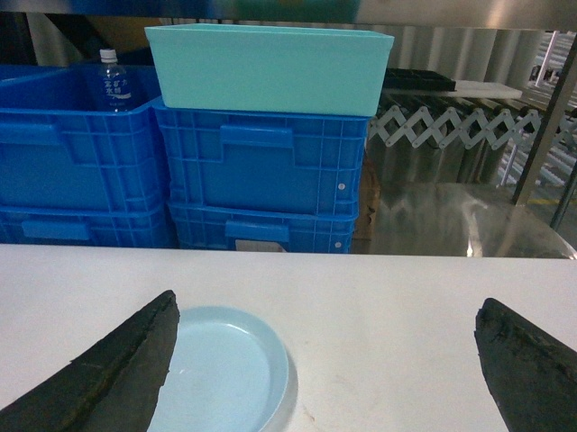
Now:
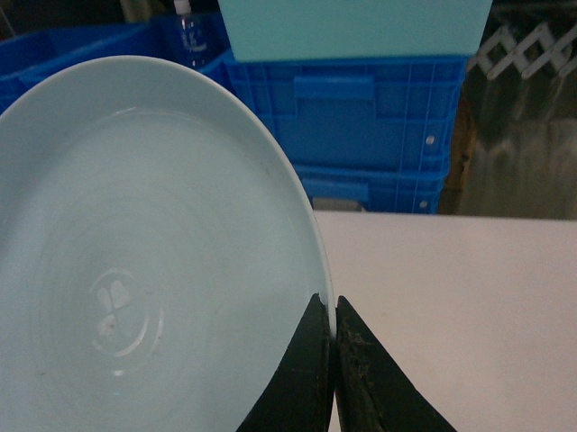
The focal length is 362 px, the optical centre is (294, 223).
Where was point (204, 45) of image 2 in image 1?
[128, 94]
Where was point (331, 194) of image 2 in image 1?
[254, 236]
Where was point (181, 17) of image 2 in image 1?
[106, 66]
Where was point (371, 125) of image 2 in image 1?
[291, 171]
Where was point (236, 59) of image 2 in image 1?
[166, 105]
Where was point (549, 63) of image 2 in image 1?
[431, 137]
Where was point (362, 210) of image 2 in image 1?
[283, 251]
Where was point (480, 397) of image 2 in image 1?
[396, 409]
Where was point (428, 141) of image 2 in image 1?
[340, 187]
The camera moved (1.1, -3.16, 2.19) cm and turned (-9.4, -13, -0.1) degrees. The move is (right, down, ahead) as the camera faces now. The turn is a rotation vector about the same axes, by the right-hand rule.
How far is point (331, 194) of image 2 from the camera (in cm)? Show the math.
Same point in image 1: (254, 236)
Lens distortion: small
Corrected for the turn = (254, 236) rotated by (9.4, 13, 0.1) degrees = (337, 176)
Shift in y = 176 − 194 = -18 px
Pixels from centre = 176 − 223 = -47 px
Depth = (focal length × move down − pixels from centre × move ahead) / shift = (362 × (-3.16) − (-47) × 2.19) / (-18) = (-1143.92 − (-102.93)) / (-18) = -1040.99 / (-18) = 57.8 cm
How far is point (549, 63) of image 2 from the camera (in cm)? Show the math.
Same point in image 1: (431, 137)
Lens distortion: small
Corrected for the turn = (431, 137) rotated by (9.4, 13, 0.1) degrees = (548, 55)
Shift in y = 55 − 63 = -8 px, too small to triangulate
Estimated depth ≈ 116.4 cm
